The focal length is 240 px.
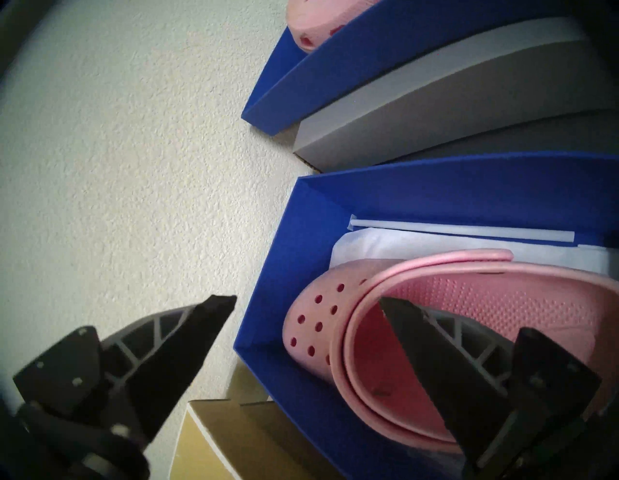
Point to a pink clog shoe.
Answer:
(452,301)

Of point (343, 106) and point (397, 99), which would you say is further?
point (343, 106)

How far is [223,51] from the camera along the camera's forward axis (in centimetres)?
20.6

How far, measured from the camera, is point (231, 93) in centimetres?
21.8

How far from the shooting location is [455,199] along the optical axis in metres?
0.14

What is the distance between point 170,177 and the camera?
19.4 centimetres

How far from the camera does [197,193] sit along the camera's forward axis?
0.21 meters

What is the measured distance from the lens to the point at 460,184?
4.92 inches

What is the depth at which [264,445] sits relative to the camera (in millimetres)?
133

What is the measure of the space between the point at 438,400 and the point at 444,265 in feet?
0.20

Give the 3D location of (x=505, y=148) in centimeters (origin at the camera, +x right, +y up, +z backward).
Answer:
(11.5, 5.2, -11.8)

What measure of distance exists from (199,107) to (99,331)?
0.706 ft

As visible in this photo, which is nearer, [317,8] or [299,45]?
[317,8]

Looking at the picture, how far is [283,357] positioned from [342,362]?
10.1 centimetres

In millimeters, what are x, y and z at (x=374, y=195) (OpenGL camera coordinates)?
(53, 34, -184)

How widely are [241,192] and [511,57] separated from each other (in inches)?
8.95

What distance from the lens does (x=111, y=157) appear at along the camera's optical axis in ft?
0.53

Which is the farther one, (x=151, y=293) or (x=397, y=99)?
(x=151, y=293)
